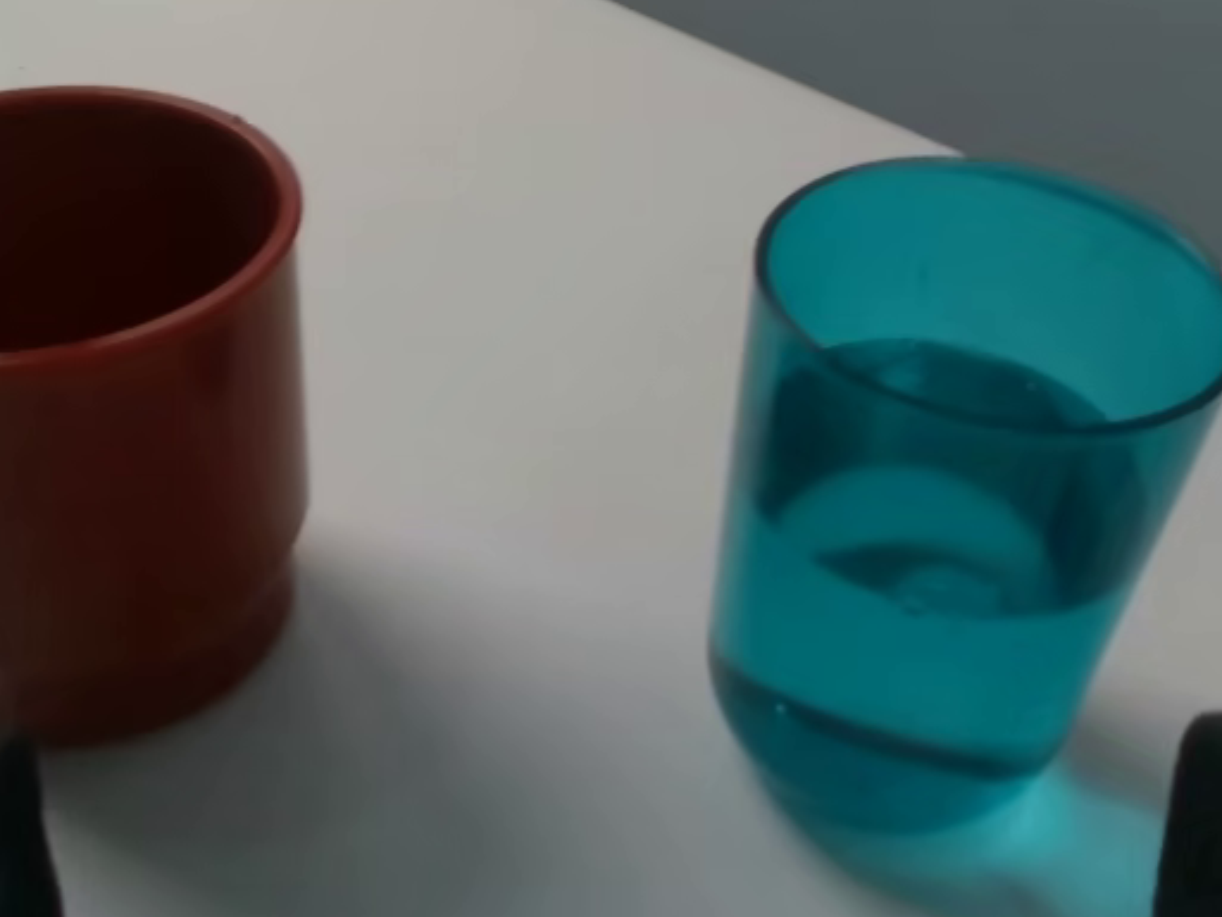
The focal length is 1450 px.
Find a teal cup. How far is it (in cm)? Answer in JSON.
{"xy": [975, 489], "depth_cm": 20.3}
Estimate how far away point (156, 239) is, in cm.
26.8
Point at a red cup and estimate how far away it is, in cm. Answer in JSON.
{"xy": [48, 403], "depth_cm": 19.8}
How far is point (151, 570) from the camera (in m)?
0.230
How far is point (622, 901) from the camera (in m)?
0.247
